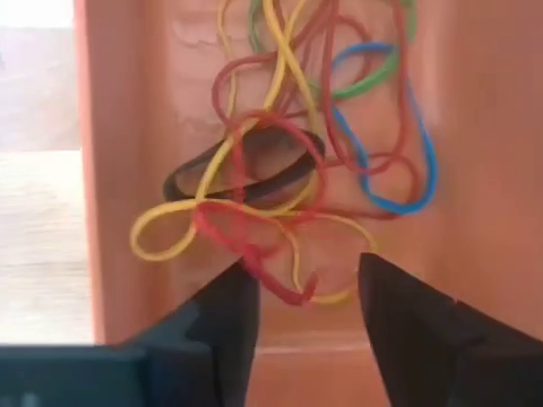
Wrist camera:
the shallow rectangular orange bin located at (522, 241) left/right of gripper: right
